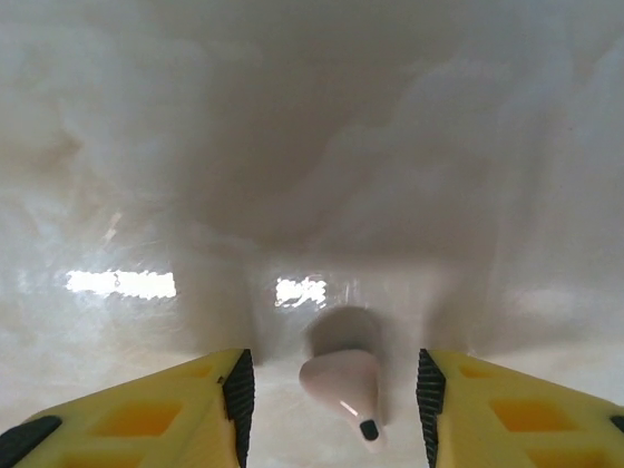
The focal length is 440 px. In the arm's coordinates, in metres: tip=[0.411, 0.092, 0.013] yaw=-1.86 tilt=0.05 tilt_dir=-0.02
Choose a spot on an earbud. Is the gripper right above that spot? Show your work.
Earbud: at (340, 379)
Where the gripper would land: (337, 370)
Error right in the picture ≈ 0.000 m
Error up in the picture ≈ 0.002 m
Picture right, in the arm's axes = (cos(yaw), sin(yaw)) = (cos(-1.86), sin(-1.86)) = (-0.285, -0.958)
Picture up, in the arm's axes = (-sin(yaw), cos(yaw)) = (0.958, -0.285)
Move = error right * picture right + error up * picture up = 0.000 * (-0.285, -0.958) + 0.002 * (0.958, -0.285) = (0.002, -0.001) m
Goal = tip + move = (0.411, 0.092) + (0.002, -0.001) = (0.413, 0.091) m
Length of the move = sqrt(0.002^2 + (-0.001)^2) = 0.002 m
Lined up (within 0.02 m)? 0.002 < 0.02, so yes
